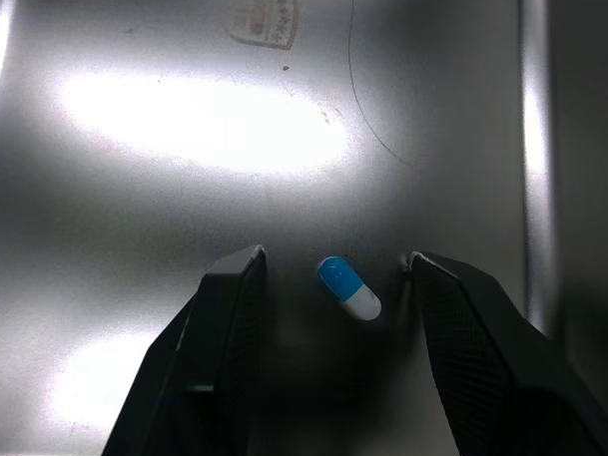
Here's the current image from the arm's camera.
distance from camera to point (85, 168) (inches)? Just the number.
4.2
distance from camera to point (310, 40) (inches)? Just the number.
4.5
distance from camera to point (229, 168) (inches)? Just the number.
4.3
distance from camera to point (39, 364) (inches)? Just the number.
3.8
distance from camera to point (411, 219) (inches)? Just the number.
4.3
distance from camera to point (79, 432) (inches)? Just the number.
3.7
